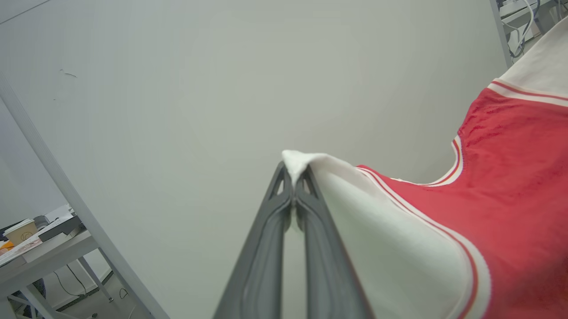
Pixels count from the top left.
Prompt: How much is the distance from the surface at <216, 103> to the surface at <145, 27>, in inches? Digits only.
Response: 7.4

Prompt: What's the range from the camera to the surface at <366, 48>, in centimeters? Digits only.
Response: 50.5

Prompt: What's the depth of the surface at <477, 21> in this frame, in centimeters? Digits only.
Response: 58.5

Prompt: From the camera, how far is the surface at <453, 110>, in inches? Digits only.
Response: 22.3

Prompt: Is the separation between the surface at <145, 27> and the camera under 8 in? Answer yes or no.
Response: No.

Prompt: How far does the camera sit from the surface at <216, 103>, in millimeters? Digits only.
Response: 445

